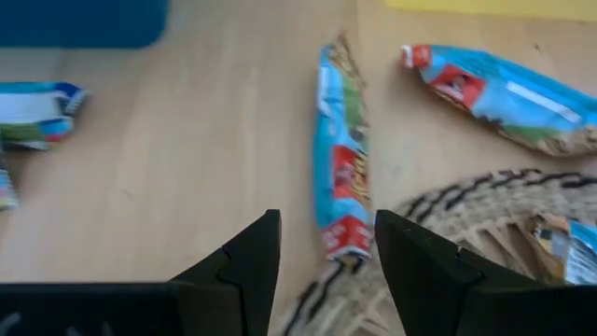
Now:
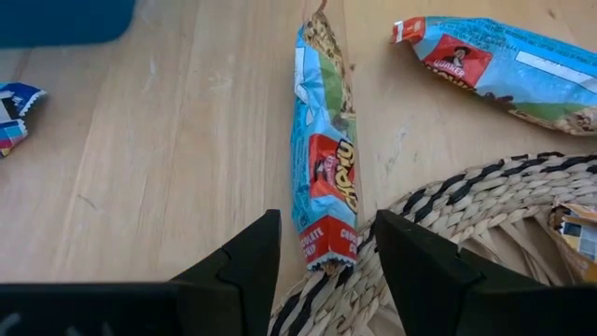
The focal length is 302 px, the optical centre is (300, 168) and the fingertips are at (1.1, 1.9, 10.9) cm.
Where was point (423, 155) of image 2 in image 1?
[425, 166]
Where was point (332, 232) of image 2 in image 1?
[351, 229]
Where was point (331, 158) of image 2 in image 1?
[349, 165]
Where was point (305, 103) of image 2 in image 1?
[328, 116]
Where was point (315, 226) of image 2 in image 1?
[337, 223]
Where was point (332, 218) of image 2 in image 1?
[351, 217]
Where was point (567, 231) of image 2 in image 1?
[541, 236]
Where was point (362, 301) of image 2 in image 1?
[371, 289]
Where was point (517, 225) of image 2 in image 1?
[501, 229]
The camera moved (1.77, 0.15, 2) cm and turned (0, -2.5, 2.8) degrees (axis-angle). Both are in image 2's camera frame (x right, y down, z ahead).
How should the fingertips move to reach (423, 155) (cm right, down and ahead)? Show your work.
Same point in image 1: (425, 166)
Lens distortion: small
Without the rotation = (425, 166) rotated by (0, 2.5, -2.8) degrees = (440, 159)
Parallax in x = 440 − 423 = 17 px
Pixels from centre = 440 − 300 = 140 px
Depth = (focal length × move right − pixels from centre × move ahead) / parallax = (302 × 1.77 − 140 × 2) / 17 = (534.54 − 280) / 17 = 254.54 / 17 = 15.0 cm
Right of the camera = (x − centre x) × depth / focal length = (423 − 300) × 15.0 / 302 = 6.1 cm
Down from the camera = (y − centre y) × depth / focal length = (155 − 168) × 15.0 / 302 = -0.6 cm
From the fingertips = (right, down, depth) − fingertips = (6.1, -0.6, 15.0) − (1.1, 1.9, 10.9) = (5.0, -2.5, 4.1) cm
If I closed now, would that point be between the fingertips? no
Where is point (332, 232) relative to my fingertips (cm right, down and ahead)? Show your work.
Same point in image 1: (351, 229)
Lens distortion: small
Without the rotation = (351, 229) rotated by (0, 2.5, -2.8) degrees = (368, 227)
Parallax in x = 368 − 332 = 36 px
Pixels from centre = 368 − 300 = 68 px
Depth = (focal length × move right − pixels from centre × move ahead) / parallax = (302 × 1.77 − 68 × 2) / 36 = (534.54 − 136) / 36 = 398.54 / 36 = 11.1 cm
Right of the camera = (x − centre x) × depth / focal length = (332 − 300) × 11.1 / 302 = 1.2 cm
Down from the camera = (y − centre y) × depth / focal length = (232 − 168) × 11.1 / 302 = 2.4 cm
From the fingertips = (right, down, depth) − fingertips = (1.2, 2.4, 11.1) − (1.1, 1.9, 10.9) = (0.1, 0.5, 0.2) cm
If I closed now, would that point be between the fingertips? yes
